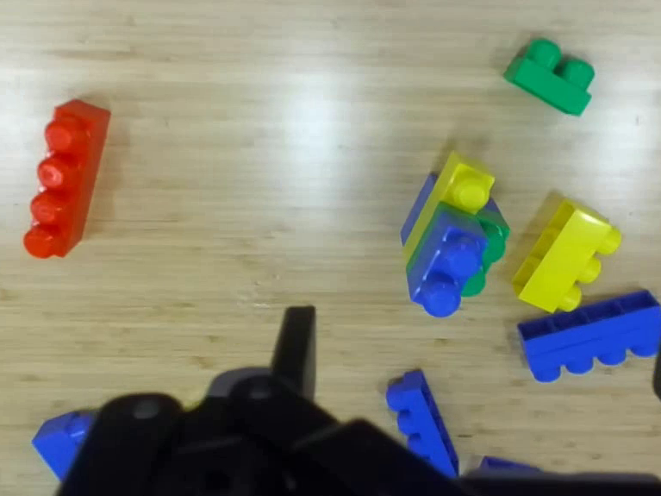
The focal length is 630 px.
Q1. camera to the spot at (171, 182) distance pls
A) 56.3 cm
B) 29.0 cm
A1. A)

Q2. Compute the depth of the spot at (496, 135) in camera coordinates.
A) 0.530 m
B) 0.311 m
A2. A)

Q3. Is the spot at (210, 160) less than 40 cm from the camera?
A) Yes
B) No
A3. B)

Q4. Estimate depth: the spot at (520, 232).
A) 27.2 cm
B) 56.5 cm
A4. B)

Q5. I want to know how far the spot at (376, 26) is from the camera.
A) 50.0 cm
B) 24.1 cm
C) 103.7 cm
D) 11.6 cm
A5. A)

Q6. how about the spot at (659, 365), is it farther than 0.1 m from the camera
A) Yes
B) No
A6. A)

